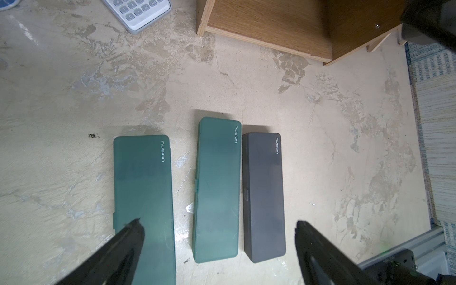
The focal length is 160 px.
Checking alignment with the calculator at pixel (138, 13): does the arm go left or right?
(A) left (B) right
Answer: A
how far to the black case at pixel (262, 149) from the fingertips
(A) 8 inches (B) 4 inches
Answer: A
How far forward along the gripper's pointing direction does the calculator at pixel (138, 13) sit relative to the gripper's fingertips?
(A) 4 inches (B) 17 inches (C) 9 inches
Answer: C
In the gripper's frame of reference, is the calculator at pixel (138, 13) up or down from the jaws' axis, and how much?
(A) up 5 inches (B) down 5 inches
Answer: A
